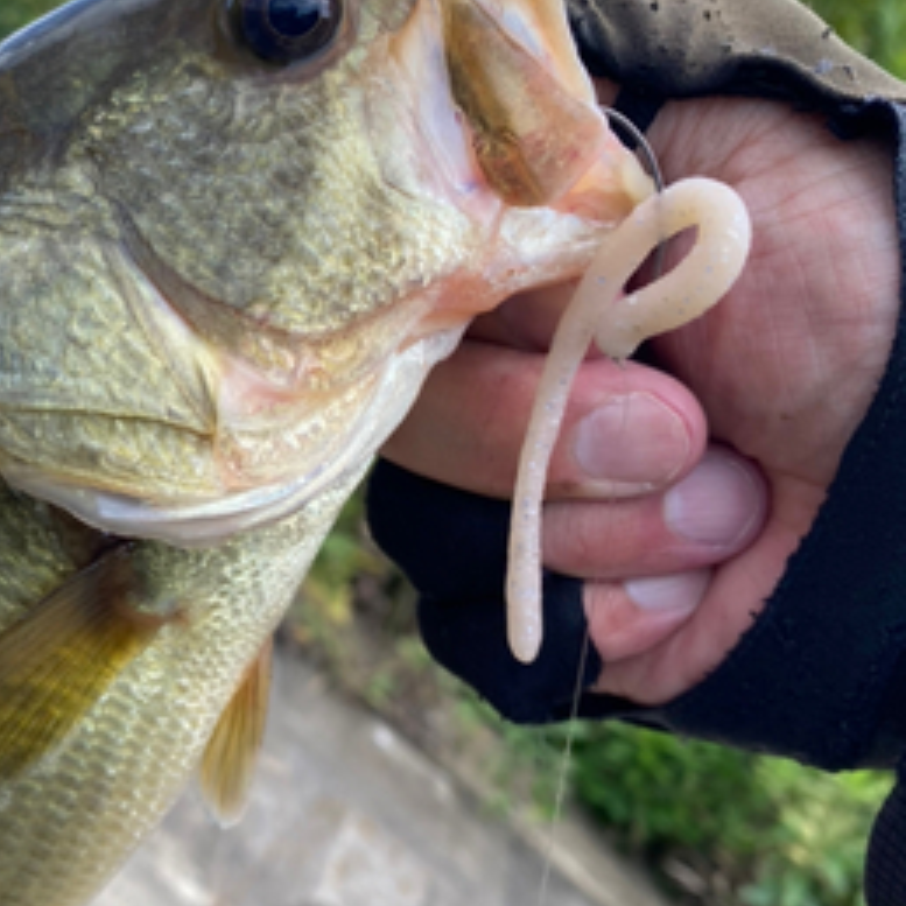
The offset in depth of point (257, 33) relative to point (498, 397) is -46 millimetres.
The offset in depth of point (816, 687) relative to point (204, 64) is 52 millimetres.
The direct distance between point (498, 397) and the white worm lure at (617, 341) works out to 39 millimetres.
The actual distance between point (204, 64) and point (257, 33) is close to 8 millimetres.
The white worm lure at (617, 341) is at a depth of 213 millimetres.
